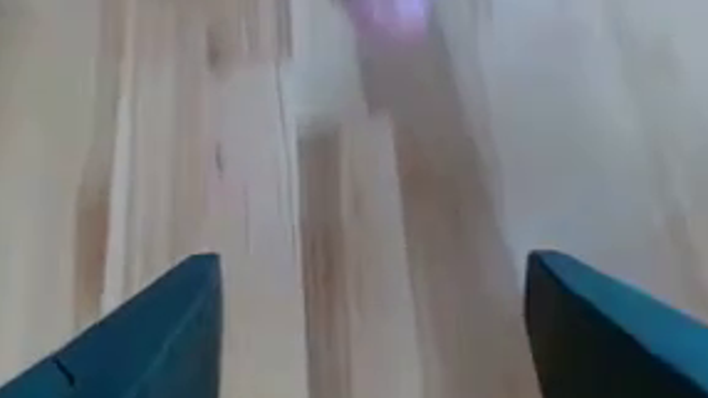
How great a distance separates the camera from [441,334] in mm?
323

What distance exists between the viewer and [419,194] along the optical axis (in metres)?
0.350

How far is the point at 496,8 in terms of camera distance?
38.8 centimetres

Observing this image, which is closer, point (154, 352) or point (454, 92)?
point (154, 352)

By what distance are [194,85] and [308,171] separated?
0.076 m

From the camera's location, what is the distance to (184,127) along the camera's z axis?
376mm

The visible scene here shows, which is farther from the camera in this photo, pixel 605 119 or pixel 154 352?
pixel 605 119

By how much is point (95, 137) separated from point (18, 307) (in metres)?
0.087

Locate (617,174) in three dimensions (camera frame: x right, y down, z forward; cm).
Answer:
(11.1, -1.1, 34.5)

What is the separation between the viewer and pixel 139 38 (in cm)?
40.2

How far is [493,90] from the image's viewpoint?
36.9 centimetres

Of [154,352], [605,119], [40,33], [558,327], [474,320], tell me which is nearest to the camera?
[154,352]

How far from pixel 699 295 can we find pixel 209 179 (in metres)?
0.209

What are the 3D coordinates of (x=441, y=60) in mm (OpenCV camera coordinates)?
(41, -66, 378)

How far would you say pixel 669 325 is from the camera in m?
0.084

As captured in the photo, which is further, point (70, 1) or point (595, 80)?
point (70, 1)

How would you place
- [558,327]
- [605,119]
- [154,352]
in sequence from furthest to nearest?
[605,119] > [558,327] > [154,352]

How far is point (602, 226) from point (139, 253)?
7.74 inches

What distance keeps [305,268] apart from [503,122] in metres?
0.110

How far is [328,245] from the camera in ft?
1.127

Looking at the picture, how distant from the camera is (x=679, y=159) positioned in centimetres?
34.5

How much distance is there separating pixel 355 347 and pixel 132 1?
0.721ft

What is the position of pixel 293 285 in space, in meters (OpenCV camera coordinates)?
(-0.026, 0.036, 0.337)
